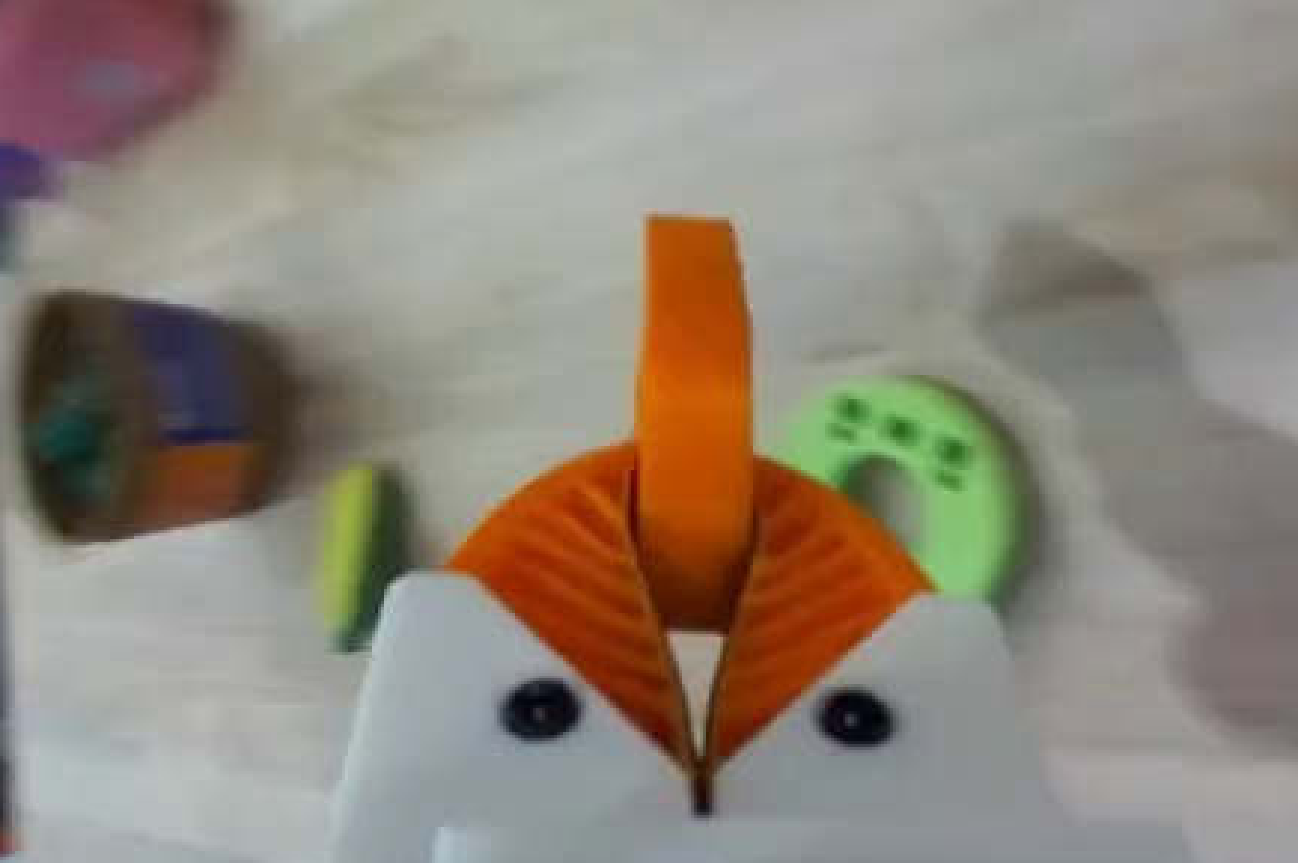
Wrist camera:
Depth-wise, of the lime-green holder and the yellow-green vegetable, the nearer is the lime-green holder.
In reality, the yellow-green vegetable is 4 cm wide.
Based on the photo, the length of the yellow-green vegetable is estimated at 9 cm.
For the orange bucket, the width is 15 cm.
